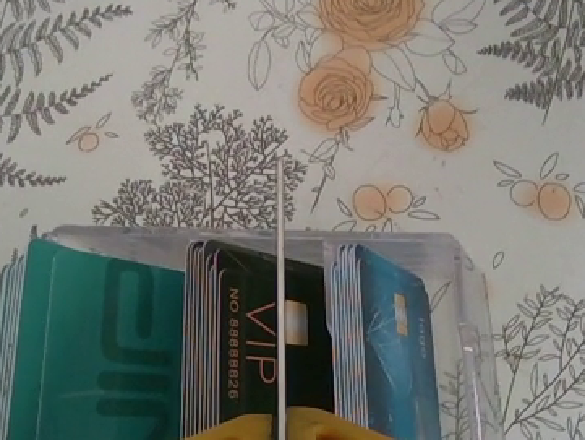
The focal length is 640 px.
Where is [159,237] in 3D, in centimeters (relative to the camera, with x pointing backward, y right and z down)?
(-21.6, -4.5, 0.6)

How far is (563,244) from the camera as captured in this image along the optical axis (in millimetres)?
212

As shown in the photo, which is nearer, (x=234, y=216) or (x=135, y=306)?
(x=135, y=306)

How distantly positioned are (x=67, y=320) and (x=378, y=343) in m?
0.073

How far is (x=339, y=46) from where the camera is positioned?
236 mm

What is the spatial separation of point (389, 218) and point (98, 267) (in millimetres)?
105

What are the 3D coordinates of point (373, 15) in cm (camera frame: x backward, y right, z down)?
(-24.0, 3.0, -7.7)

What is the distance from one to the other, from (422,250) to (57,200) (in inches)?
4.98

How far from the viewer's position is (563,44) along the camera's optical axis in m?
0.234

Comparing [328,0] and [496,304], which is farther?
[328,0]

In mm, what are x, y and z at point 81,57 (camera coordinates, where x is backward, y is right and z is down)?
(-238, -80, -62)

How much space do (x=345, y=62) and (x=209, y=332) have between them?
0.420 feet

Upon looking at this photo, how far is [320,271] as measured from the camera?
161 mm

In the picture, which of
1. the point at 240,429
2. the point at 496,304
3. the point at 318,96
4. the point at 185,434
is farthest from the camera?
the point at 318,96

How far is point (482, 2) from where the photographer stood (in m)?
0.240

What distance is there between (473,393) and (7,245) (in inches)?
6.34

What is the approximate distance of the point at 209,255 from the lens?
15.0 centimetres

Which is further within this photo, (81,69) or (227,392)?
(81,69)

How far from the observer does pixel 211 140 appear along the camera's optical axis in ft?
0.741

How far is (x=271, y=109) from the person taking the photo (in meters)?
0.229

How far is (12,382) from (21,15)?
171mm

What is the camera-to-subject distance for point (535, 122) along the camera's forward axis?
22.5 cm

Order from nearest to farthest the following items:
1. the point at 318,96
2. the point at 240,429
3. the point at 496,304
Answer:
the point at 240,429, the point at 496,304, the point at 318,96
